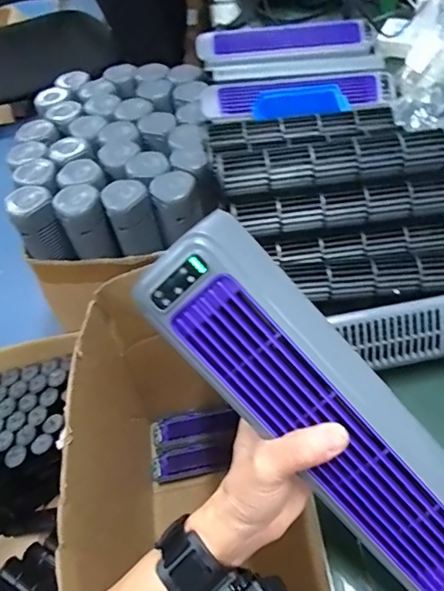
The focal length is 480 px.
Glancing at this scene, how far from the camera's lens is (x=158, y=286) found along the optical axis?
280mm

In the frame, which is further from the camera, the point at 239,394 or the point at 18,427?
the point at 18,427

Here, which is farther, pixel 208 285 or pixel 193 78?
pixel 193 78

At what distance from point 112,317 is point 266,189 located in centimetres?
49.5

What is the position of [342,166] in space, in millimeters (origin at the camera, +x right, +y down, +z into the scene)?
(115, -123, 453)

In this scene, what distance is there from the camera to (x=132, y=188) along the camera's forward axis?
824mm

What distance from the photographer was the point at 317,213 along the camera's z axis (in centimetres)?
46.8

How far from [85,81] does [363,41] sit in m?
0.591

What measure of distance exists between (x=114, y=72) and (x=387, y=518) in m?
1.046

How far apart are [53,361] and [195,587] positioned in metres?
0.815

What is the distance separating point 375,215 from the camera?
470mm

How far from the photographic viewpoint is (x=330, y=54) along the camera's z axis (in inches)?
30.35

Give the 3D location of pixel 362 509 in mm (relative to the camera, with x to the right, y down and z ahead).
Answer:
(90, 138, 302)

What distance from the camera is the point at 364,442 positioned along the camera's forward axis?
0.287 m

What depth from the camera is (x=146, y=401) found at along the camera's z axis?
1167mm

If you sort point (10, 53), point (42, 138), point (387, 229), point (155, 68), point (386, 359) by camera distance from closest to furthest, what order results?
1. point (386, 359)
2. point (387, 229)
3. point (42, 138)
4. point (155, 68)
5. point (10, 53)

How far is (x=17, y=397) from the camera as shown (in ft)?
3.294

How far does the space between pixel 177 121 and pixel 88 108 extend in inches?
7.61

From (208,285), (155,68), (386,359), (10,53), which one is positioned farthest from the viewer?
(10,53)

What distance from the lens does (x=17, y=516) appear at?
1008mm

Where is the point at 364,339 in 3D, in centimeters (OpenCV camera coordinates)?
(12.9, 4.0, 42.6)

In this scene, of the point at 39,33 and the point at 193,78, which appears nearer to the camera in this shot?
the point at 193,78

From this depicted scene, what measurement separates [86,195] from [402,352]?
58.0 centimetres
